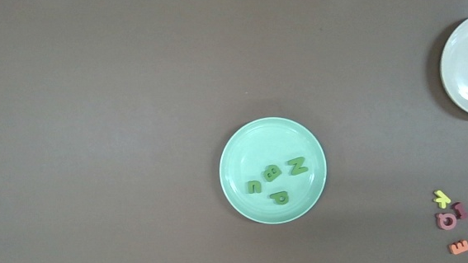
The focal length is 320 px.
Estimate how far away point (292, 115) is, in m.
0.620
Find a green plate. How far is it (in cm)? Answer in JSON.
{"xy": [272, 171], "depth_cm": 61.2}
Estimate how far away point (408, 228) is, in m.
0.629
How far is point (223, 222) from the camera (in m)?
0.628
